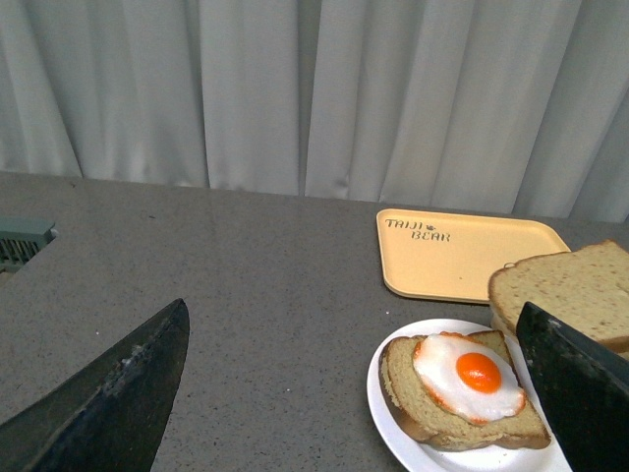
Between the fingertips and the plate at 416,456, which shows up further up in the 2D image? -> the fingertips
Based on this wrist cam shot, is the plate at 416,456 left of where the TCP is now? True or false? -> false
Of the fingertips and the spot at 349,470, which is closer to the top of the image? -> the fingertips
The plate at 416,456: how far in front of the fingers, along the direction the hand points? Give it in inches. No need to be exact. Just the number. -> 4
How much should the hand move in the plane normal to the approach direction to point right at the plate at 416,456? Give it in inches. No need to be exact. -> right by 3, down by 10
